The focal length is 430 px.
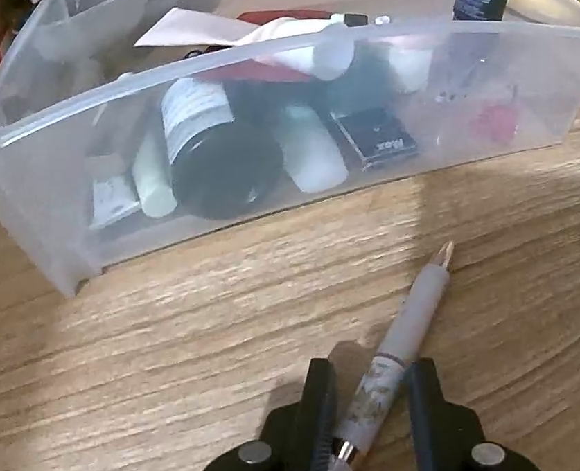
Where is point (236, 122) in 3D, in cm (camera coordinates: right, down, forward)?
(-1.7, -3.5, 12.8)

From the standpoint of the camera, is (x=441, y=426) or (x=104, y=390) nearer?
(x=441, y=426)

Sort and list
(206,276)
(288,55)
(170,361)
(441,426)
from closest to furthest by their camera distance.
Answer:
1. (441,426)
2. (288,55)
3. (170,361)
4. (206,276)

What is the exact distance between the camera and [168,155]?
0.423ft

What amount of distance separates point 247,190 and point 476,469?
119 millimetres

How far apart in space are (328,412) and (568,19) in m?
0.210

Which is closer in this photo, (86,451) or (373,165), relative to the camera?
(86,451)

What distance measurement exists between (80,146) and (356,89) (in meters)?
0.087

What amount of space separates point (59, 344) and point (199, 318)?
59 mm

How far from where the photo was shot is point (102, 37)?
0.225 meters

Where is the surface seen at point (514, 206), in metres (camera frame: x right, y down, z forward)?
(0.096, -0.014, 0.166)

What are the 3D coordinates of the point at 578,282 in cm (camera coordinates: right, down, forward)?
(11.3, 1.7, 14.0)

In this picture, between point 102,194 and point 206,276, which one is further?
point 206,276

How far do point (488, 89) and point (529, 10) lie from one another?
0.309ft

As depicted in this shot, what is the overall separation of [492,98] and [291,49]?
0.089 meters

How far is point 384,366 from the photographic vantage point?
0.404 ft

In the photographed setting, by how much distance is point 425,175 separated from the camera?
0.593 ft

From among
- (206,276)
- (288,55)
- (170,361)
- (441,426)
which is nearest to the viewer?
(441,426)

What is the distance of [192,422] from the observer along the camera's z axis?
122 mm

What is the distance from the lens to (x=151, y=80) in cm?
10.5

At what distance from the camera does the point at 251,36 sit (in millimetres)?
145

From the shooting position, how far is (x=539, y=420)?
0.110 m

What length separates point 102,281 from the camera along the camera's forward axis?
15.8cm
